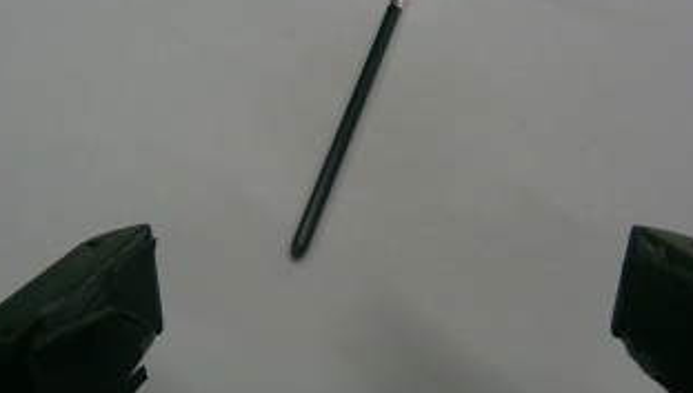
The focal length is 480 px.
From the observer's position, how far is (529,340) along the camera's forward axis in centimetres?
14.7

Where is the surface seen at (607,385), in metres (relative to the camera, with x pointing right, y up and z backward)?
(0.077, -0.056, -0.141)

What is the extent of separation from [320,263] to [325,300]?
13mm

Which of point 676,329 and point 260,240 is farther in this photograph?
point 260,240

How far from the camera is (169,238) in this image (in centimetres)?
16.1

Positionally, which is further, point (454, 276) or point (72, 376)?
point (454, 276)

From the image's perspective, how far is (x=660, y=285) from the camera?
0.257 ft

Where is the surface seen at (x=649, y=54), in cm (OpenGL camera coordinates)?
(12.3, 5.7, -19.9)

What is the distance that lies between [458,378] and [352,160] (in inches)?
3.20

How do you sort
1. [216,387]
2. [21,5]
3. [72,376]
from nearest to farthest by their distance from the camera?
[72,376]
[216,387]
[21,5]

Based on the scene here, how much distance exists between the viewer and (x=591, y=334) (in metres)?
0.148

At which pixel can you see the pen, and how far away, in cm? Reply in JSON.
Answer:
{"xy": [347, 121], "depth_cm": 18.1}

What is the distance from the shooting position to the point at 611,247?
6.33 inches

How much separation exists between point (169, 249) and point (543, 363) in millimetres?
124

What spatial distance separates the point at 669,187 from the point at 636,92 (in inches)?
1.66

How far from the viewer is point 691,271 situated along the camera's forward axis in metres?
0.074

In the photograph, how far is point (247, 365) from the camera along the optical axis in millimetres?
143

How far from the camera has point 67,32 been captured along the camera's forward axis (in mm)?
204
